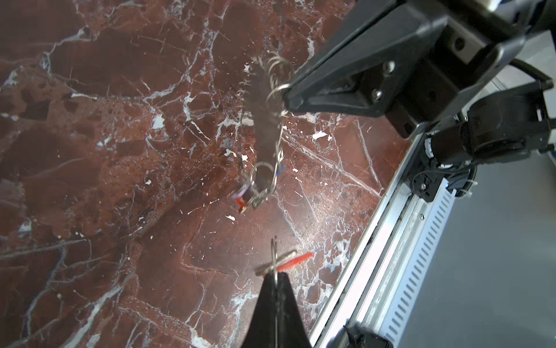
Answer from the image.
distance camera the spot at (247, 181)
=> 285 mm
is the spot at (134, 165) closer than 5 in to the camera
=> no
